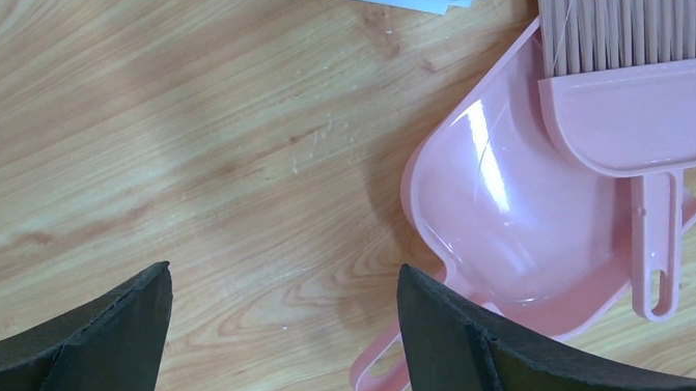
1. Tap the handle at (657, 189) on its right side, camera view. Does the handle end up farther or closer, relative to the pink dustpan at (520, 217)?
closer
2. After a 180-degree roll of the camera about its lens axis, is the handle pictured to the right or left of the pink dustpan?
left
